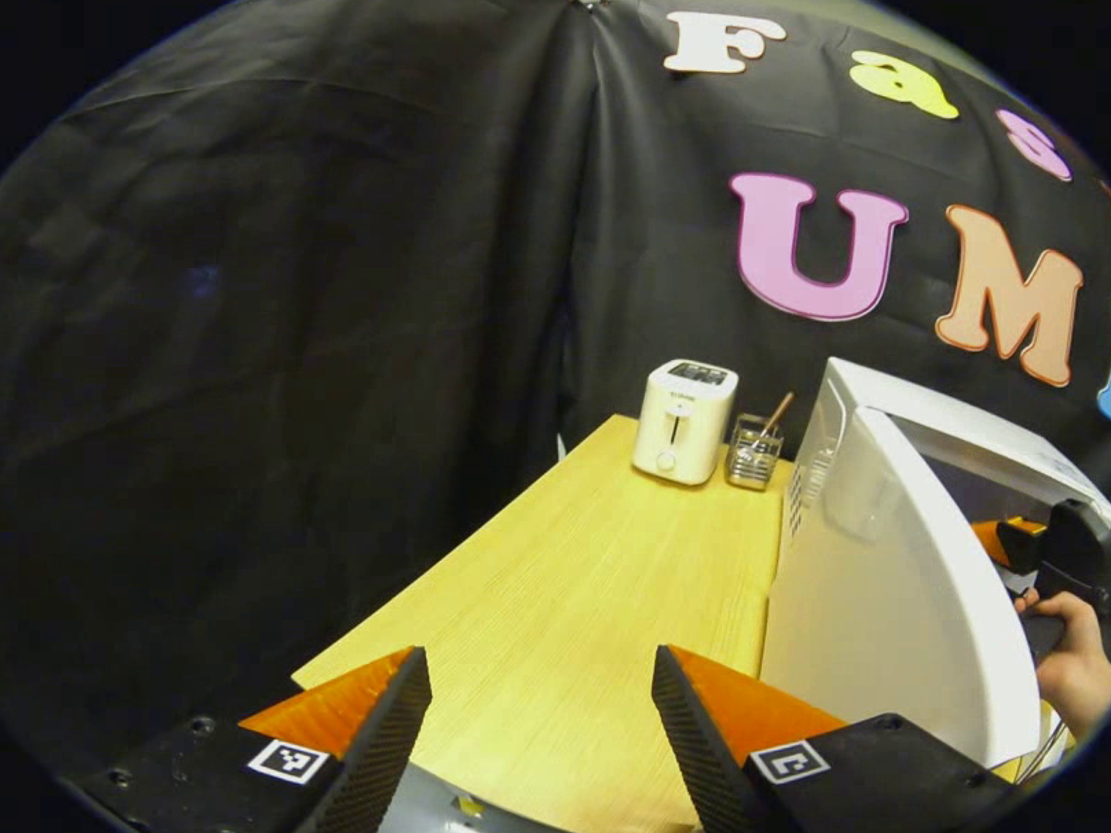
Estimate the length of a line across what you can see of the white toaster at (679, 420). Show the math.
Physical span ≈ 12.3 cm
Opposite edges: (641, 410), (724, 432)
Span in pixels = √((724 − 641)² + (432 − 410)²) = 86 px
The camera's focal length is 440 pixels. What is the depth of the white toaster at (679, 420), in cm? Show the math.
Depth = focal length × physical span / span in pixels = 440 × 12.3 / 86 = 62.9 cm
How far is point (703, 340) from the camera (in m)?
0.77
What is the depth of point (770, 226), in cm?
60.0
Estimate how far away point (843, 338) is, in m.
0.61
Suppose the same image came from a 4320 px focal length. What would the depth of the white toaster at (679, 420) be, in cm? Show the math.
Depth = focal length × physical span / span in pixels = 4320 × 12.3 / 86 = 617.9 cm
